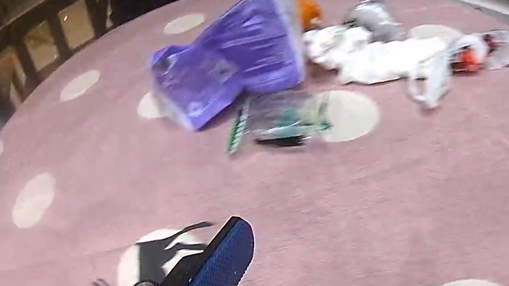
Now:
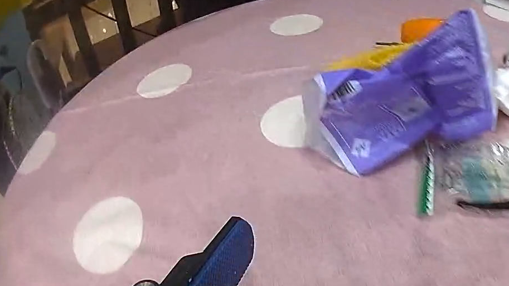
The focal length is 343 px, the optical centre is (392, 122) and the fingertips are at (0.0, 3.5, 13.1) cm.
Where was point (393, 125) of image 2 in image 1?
[215, 87]
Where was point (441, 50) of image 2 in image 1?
[241, 20]
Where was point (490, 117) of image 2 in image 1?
[295, 70]
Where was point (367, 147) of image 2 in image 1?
[200, 108]
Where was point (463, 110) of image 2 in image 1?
[262, 66]
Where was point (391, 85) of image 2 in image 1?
[195, 54]
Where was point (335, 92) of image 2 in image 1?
[160, 66]
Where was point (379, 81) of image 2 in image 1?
[187, 52]
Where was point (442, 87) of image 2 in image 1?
[237, 49]
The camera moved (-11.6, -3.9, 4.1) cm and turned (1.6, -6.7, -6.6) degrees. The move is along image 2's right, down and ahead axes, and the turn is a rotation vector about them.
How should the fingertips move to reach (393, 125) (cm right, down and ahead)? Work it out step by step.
Same point in image 1: (215, 87)
Lens distortion: too large to triangulate
Depth: about 23.5 cm
Right of the camera = (x - centre x) * depth / focal length = (393 - 392) * 23.5 / 343 = 0.1 cm
Down from the camera = (y - centre y) * depth / focal length = (125 - 122) * 23.5 / 343 = 0.2 cm
From the fingertips = (right, down, depth) - fingertips = (0.1, 0.2, 23.5) - (0.0, 3.5, 13.1) = (0.1, -3.3, 10.4) cm
Between the fingers? no
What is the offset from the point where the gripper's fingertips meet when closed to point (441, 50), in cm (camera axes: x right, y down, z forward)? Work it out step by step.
Same point in image 1: (241, 20)
Lens distortion: too large to triangulate
Depth: about 22.3 cm
Right of the camera: about 3.3 cm
Down from the camera: about -4.8 cm
From the fingertips = (right, down, depth) - fingertips = (3.3, -4.8, 22.3) - (0.0, 3.5, 13.1) = (3.3, -8.3, 9.2) cm
Between the fingers? no
